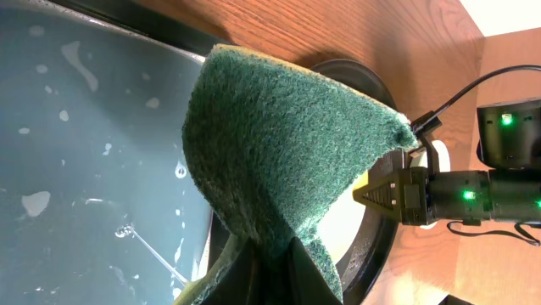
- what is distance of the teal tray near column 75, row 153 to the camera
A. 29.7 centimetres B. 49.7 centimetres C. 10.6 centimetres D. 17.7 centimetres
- D
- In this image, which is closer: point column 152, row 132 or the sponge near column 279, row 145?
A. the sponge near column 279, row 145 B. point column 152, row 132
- A
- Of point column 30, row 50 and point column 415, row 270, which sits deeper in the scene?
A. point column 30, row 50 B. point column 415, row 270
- B
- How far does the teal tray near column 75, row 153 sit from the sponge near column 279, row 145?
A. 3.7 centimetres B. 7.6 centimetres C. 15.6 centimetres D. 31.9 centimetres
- C
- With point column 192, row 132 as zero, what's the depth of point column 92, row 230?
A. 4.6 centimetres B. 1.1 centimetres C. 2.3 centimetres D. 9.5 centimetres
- D
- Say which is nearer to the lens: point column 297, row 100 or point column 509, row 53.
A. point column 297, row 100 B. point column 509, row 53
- A
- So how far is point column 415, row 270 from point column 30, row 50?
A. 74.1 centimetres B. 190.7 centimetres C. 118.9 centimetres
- A
